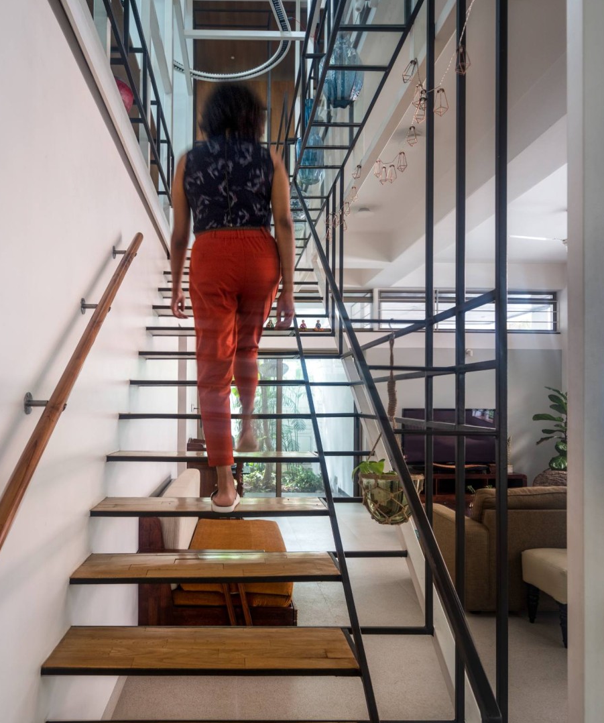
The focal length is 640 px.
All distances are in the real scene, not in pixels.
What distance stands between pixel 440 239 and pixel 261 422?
4406 millimetres

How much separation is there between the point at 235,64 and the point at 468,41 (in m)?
5.62

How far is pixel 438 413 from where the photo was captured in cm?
919

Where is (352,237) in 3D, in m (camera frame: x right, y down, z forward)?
(0.56, -1.41, 7.24)

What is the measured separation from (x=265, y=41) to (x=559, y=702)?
6.94 metres

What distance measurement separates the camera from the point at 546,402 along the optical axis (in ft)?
30.3

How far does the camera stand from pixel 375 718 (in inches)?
69.3

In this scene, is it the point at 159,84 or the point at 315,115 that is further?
the point at 159,84

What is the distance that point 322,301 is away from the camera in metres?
4.51

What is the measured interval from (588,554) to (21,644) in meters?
1.42

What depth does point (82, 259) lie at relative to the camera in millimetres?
2297

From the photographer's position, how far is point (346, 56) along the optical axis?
3234 millimetres

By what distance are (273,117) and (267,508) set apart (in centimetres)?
642

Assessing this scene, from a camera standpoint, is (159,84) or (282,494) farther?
(159,84)

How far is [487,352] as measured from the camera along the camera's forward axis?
9.32 metres

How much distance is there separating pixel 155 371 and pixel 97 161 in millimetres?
1722

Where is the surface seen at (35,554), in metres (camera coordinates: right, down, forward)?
(-0.75, 0.54, 1.80)

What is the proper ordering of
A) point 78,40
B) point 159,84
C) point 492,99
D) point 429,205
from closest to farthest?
point 78,40
point 429,205
point 492,99
point 159,84

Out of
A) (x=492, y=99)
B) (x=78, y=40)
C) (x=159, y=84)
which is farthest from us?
(x=159, y=84)

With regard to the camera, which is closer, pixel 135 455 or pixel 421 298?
pixel 135 455

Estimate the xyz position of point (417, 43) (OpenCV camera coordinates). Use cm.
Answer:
(52, -145, 292)

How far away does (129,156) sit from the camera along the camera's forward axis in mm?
3202

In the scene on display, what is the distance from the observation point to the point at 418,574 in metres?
2.69
